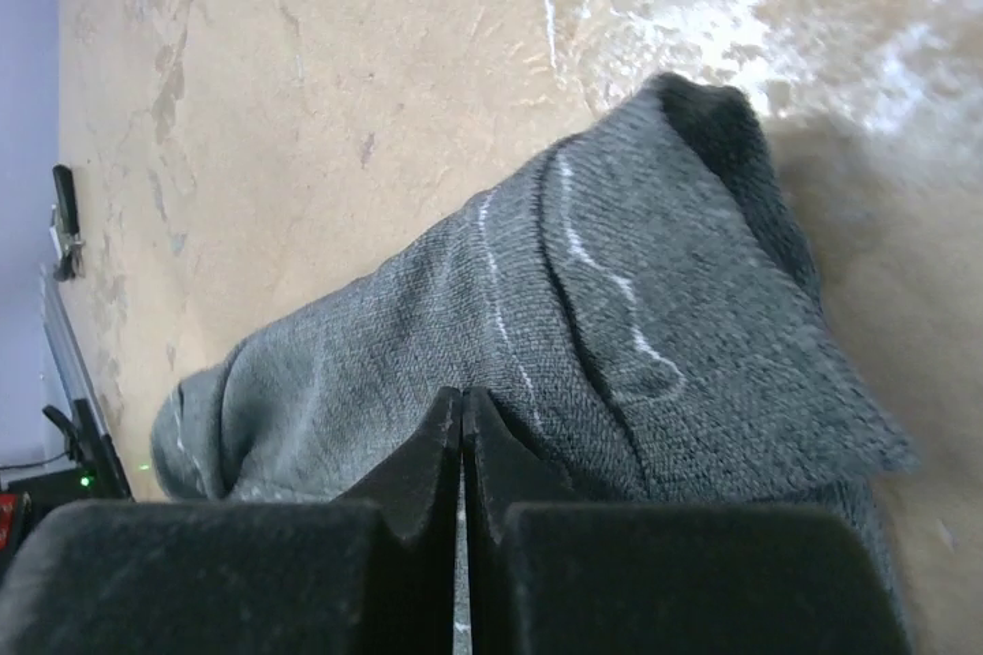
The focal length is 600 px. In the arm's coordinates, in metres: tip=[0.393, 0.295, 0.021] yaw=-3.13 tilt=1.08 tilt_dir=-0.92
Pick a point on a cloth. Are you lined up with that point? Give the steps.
Cloth: at (608, 292)
Going straight down, the gripper lands at: (485, 393)
Gap right in the image ≈ 0.048 m
Gap up in the image ≈ 0.027 m
Image right, in the arm's axes = (cos(yaw), sin(yaw)) = (cos(-3.13), sin(-3.13)) = (-1.000, -0.012)
Image up, in the arm's axes = (-sin(yaw), cos(yaw)) = (0.012, -1.000)
Move = gap right * image right + gap up * image up = 0.048 * (-1.000, -0.012) + 0.027 * (0.012, -1.000) = (-0.048, -0.028) m
Target = tip + move = (0.393, 0.295) + (-0.048, -0.028) = (0.345, 0.267) m
Distance to move = sqrt((-0.048)^2 + (-0.028)^2) = 0.056 m
Lined up (within 0.02 m)? 0.056 >= 0.02, so no
